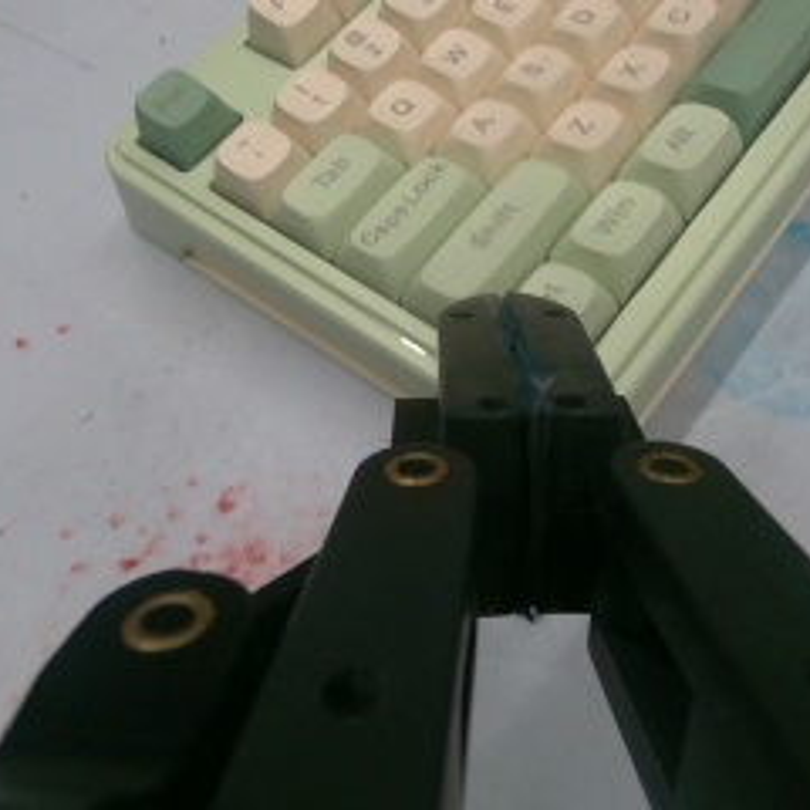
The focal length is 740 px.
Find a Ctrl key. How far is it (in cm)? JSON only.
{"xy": [187, 119], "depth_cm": 16.5}
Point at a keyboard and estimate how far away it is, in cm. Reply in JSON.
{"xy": [406, 156], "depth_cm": 16.0}
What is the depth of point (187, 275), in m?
0.19
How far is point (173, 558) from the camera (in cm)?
15.6
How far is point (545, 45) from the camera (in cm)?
16.6
